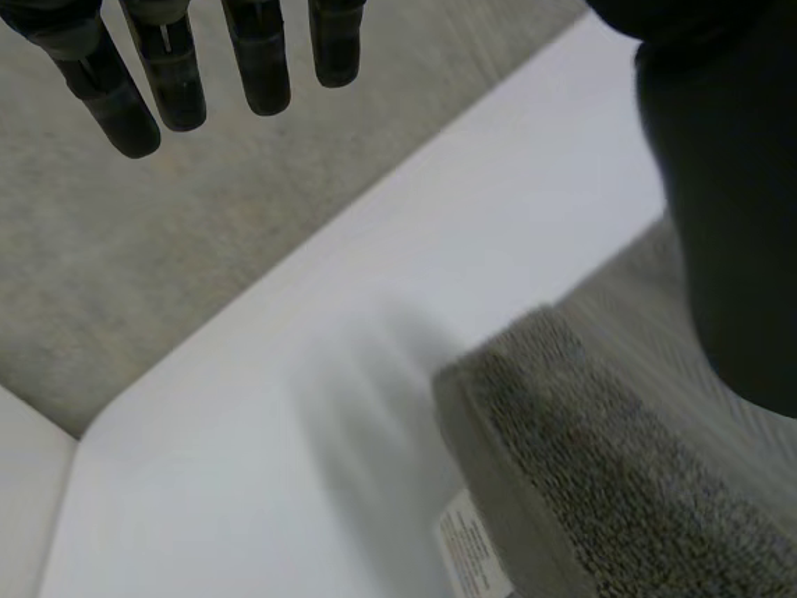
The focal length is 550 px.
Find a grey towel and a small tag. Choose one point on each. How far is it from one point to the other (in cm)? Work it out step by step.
Grey towel: at (634, 489), depth: about 17.9 cm
Small tag: at (482, 587), depth: about 18.8 cm
Gap in the image plane: about 6.0 cm
Depth gap = 18.8 - 17.9 = 0.9 cm
Distance = sqrt(gap in the image plane^2 + depth gap^2) = sqrt(6.0^2 + 0.9^2) = 6.1 cm
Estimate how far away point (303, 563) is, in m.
0.24
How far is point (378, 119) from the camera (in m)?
0.54
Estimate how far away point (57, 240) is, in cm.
49.2
